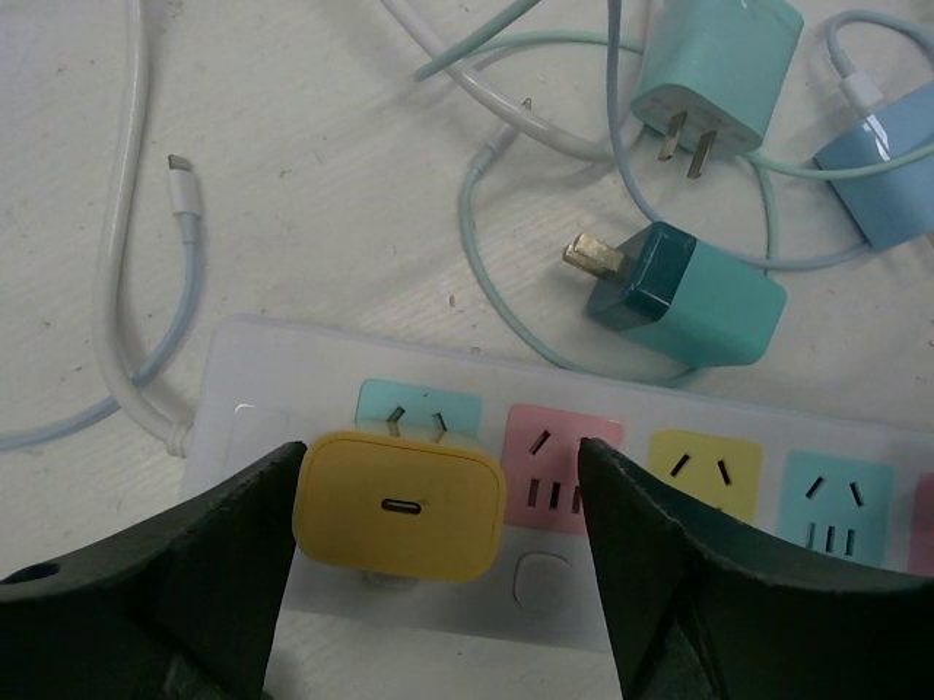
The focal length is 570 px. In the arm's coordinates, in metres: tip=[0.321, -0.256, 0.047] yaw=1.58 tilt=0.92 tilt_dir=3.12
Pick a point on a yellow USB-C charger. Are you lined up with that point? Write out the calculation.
Yellow USB-C charger: pixel (397, 503)
Where the gripper would land, going straight down: (445, 448)
Gap right in the image ≈ -0.009 m
Gap up in the image ≈ -0.009 m
Image right, in the arm's axes = (cos(yaw), sin(yaw)) = (cos(1.58), sin(1.58)) = (-0.009, 1.000)
Image up, in the arm's axes = (-sin(yaw), cos(yaw)) = (-1.000, -0.009)
Move = gap right × image right + gap up × image up = -0.009 × (-0.009, 1.000) + (-0.009) × (-1.000, -0.009) = (0.009, -0.009) m
Target = tip + move = (0.321, -0.256) + (0.009, -0.009) = (0.330, -0.265) m
Distance to move = √(0.009² + (-0.009)²) = 0.013 m
Lined up (within 0.02 m)? 0.013 < 0.02, so yes
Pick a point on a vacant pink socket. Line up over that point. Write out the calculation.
Vacant pink socket: pixel (562, 467)
Where the gripper would land, going straight down: (445, 448)
Gap right in the image ≈ 0.033 m
Gap up in the image ≈ -0.007 m
Image right, in the arm's axes = (cos(yaw), sin(yaw)) = (cos(1.58), sin(1.58)) = (-0.009, 1.000)
Image up, in the arm's axes = (-sin(yaw), cos(yaw)) = (-1.000, -0.009)
Move = gap right × image right + gap up × image up = 0.033 × (-0.009, 1.000) + (-0.007) × (-1.000, -0.009) = (0.007, 0.033) m
Target = tip + move = (0.321, -0.256) + (0.007, 0.033) = (0.328, -0.223) m
Distance to move = √(0.007² + 0.033²) = 0.034 m
Lined up before moving (within 0.02 m)? 0.034 ≥ 0.02, so no
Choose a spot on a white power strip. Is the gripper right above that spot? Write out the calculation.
White power strip: pixel (263, 384)
Where the gripper would land, going straight down: (445, 448)
Gap right in the image ≈ -0.050 m
Gap up in the image ≈ 0.016 m
Image right, in the arm's axes = (cos(yaw), sin(yaw)) = (cos(1.58), sin(1.58)) = (-0.009, 1.000)
Image up, in the arm's axes = (-sin(yaw), cos(yaw)) = (-1.000, -0.009)
Move = gap right × image right + gap up × image up = -0.050 × (-0.009, 1.000) + 0.016 × (-1.000, -0.009) = (-0.016, -0.050) m
Target = tip + move = (0.321, -0.256) + (-0.016, -0.050) = (0.305, -0.306) m
Distance to move = √((-0.016)² + (-0.050)²) = 0.052 m
Lined up (within 0.02 m)? 0.052 ≥ 0.02, so no
